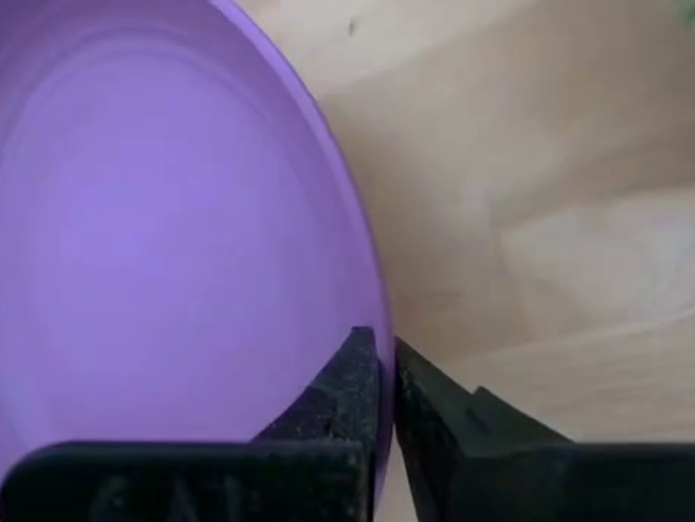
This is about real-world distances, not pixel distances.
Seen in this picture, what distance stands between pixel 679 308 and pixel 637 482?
0.365 ft

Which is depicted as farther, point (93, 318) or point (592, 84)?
point (93, 318)

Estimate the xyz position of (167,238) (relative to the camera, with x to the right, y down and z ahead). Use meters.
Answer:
(-0.058, -0.007, 0.146)

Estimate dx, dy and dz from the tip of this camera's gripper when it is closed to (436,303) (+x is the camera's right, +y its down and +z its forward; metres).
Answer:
(0.021, -0.006, 0.038)

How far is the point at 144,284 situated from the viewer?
0.15 m

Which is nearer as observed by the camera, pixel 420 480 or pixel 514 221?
pixel 420 480

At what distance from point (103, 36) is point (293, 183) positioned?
7.8 centimetres

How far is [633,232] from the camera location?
0.13m

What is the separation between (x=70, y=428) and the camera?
6.51 inches

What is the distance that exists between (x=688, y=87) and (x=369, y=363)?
0.11 m

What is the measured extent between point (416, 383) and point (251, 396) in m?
0.07

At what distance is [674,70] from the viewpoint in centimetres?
12.7

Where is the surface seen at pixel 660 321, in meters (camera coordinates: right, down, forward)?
(0.083, 0.016, 0.127)

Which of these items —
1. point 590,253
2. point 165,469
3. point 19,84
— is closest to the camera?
point 165,469

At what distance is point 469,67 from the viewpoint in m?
0.14

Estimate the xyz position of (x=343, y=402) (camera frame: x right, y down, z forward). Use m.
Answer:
(-0.001, 0.021, 0.069)

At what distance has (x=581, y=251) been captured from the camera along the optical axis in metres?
0.13

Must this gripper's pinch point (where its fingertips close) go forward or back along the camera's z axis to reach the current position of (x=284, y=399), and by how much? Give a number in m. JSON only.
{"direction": "forward", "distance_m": 0.021}

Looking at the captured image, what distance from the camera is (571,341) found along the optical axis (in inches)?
5.29

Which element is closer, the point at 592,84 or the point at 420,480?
the point at 420,480

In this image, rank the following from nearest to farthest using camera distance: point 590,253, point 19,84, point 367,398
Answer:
point 367,398
point 590,253
point 19,84

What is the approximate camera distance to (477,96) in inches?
5.67

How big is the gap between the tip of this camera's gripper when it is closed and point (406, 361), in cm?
2.3

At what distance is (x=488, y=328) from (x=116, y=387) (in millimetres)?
127

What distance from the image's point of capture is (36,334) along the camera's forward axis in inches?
6.73

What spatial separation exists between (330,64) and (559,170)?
8.2cm

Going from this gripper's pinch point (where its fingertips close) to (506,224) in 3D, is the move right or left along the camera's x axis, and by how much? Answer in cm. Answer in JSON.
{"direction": "right", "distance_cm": 4.1}
